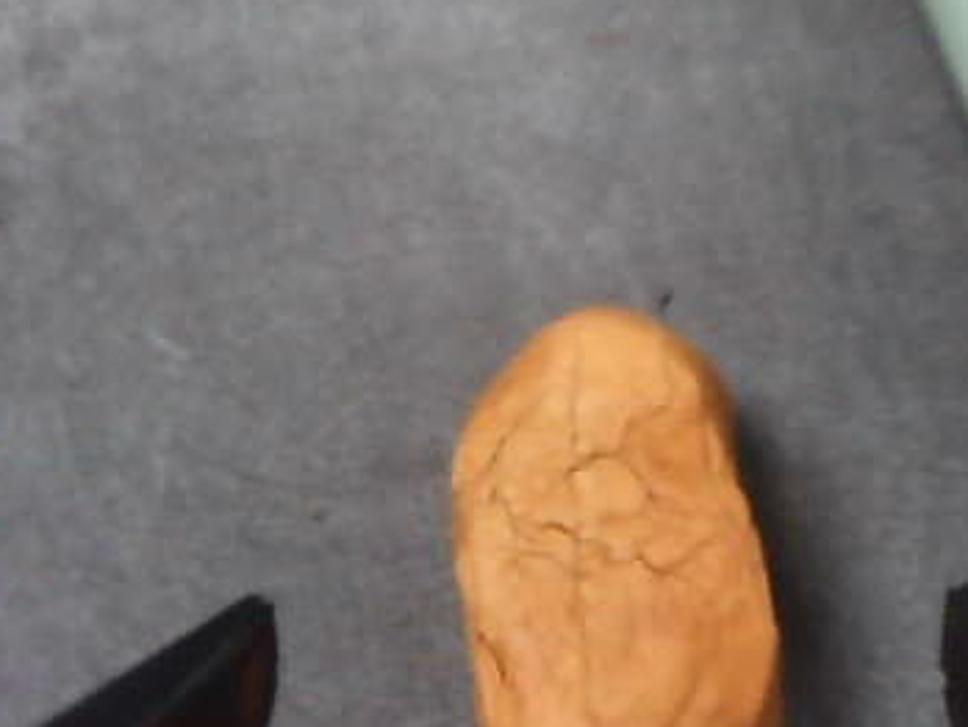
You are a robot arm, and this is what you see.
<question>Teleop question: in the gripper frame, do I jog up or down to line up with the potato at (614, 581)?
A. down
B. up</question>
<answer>A.</answer>
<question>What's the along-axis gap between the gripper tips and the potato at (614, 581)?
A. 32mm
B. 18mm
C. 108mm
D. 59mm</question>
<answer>D.</answer>
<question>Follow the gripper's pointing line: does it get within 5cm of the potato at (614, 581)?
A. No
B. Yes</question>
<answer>B.</answer>
